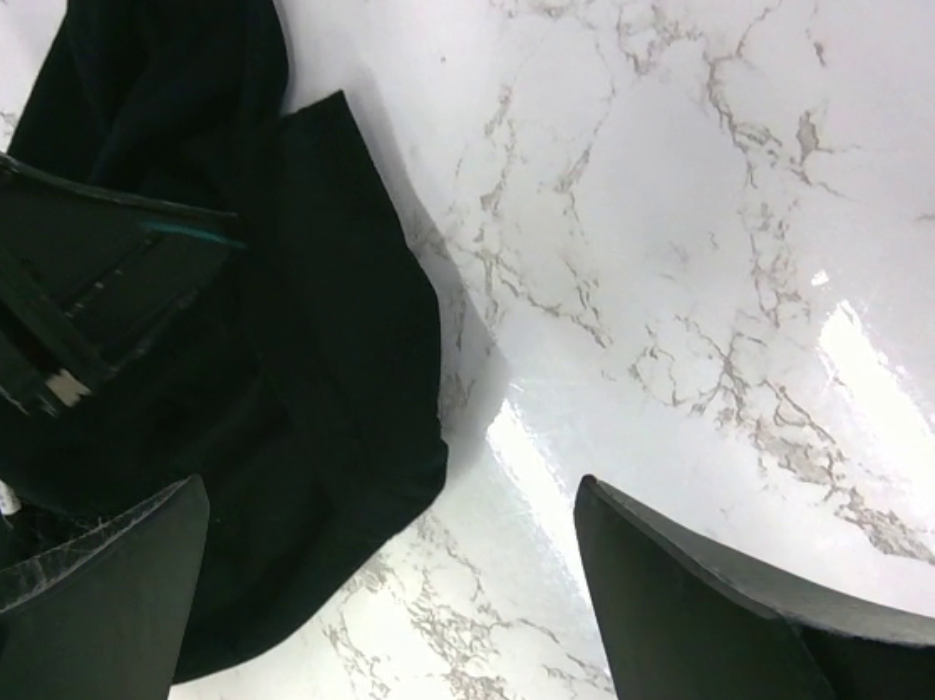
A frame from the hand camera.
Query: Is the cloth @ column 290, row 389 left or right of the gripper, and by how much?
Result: 3.8cm to the left or so.
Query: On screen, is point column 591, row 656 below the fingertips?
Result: Yes.
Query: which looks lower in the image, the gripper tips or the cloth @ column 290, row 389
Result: The gripper tips are lower in the image.
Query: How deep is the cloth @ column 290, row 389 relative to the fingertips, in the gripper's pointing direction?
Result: 8.6cm in the pointing direction.
